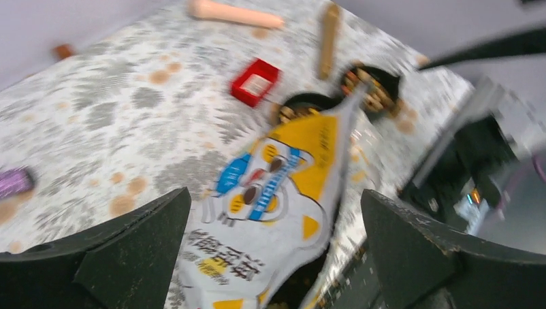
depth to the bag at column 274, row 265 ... 253 mm
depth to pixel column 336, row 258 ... 470 mm
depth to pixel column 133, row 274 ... 91 mm
